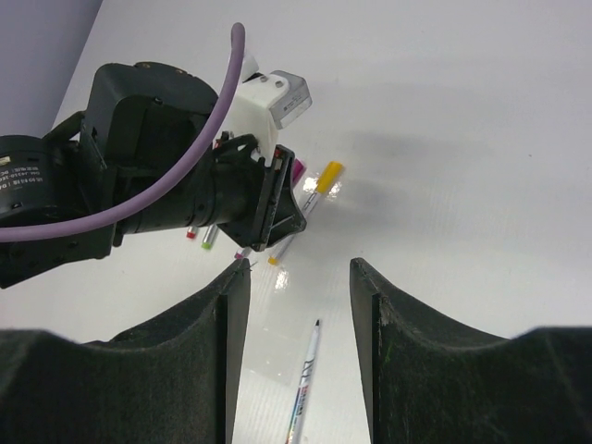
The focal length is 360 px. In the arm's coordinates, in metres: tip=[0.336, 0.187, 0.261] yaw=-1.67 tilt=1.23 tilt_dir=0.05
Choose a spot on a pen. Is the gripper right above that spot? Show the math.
Pen: at (294, 430)
Spot straight below the gripper: (395, 309)
Error right in the image ≈ -0.112 m
Error up in the image ≈ -0.119 m
Image right, in the arm's axes = (cos(yaw), sin(yaw)) = (cos(-1.67), sin(-1.67)) = (-0.099, -0.995)
Image up, in the arm's axes = (-sin(yaw), cos(yaw)) = (0.995, -0.099)
Move = error right × image right + error up × image up = -0.112 × (-0.099, -0.995) + (-0.119) × (0.995, -0.099) = (-0.107, 0.123) m
Target = tip + move = (0.336, 0.187) + (-0.107, 0.123) = (0.229, 0.310) m
Length of the move = √((-0.107)² + 0.123²) = 0.163 m
Lined up (within 0.02 m)? 0.163 ≥ 0.02, so no
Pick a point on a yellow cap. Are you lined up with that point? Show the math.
Yellow cap: at (334, 168)
Spot straight below the gripper: (395, 309)
Error right in the image ≈ -0.054 m
Error up in the image ≈ 0.159 m
Image right, in the arm's axes = (cos(yaw), sin(yaw)) = (cos(-1.67), sin(-1.67)) = (-0.099, -0.995)
Image up, in the arm's axes = (-sin(yaw), cos(yaw)) = (0.995, -0.099)
Move = error right × image right + error up × image up = -0.054 × (-0.099, -0.995) + 0.159 × (0.995, -0.099) = (0.164, 0.038) m
Target = tip + move = (0.336, 0.187) + (0.164, 0.038) = (0.500, 0.225) m
Length of the move = √(0.164² + 0.038²) = 0.168 m
Lined up (within 0.02 m)? 0.168 ≥ 0.02, so no
